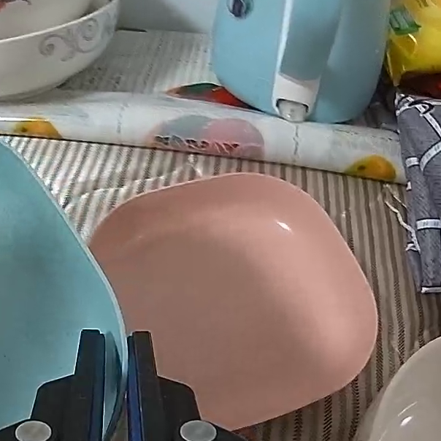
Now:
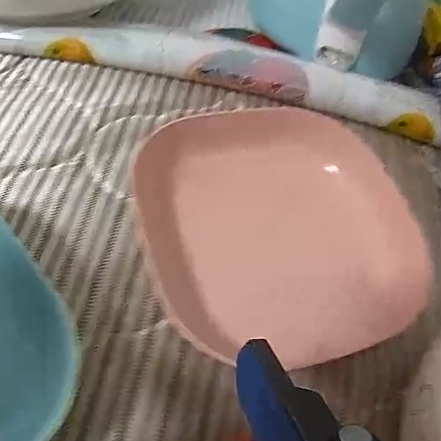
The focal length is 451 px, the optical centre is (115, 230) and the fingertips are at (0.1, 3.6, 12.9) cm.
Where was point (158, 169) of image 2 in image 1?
[119, 243]
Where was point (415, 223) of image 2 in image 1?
[362, 276]
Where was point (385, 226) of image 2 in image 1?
[334, 280]
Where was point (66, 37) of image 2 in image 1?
[31, 116]
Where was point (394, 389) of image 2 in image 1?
[345, 440]
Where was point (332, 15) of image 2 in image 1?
[283, 67]
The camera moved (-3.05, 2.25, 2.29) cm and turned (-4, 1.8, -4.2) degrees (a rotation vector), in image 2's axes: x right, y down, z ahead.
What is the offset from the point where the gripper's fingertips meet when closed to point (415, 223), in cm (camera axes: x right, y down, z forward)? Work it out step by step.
Match in image 1: (362, 276)
Lens distortion: too large to triangulate
Depth ≈ 19.3 cm
Right of the camera ≈ 15.3 cm
Down from the camera ≈ -0.4 cm
From the fingertips = (right, down, depth) - fingertips = (15.3, -0.4, 19.3) - (0.1, 3.6, 12.9) = (15.2, -4.0, 6.4) cm
Between the fingers? no
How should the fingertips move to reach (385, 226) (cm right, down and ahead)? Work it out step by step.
Match in image 1: (334, 280)
Lens distortion: too large to triangulate
Depth ≈ 21.0 cm
Right of the camera ≈ 14.4 cm
Down from the camera ≈ -0.2 cm
From the fingertips = (right, down, depth) - fingertips = (14.4, -0.2, 21.0) - (0.1, 3.6, 12.9) = (14.3, -3.8, 8.1) cm
Between the fingers? no
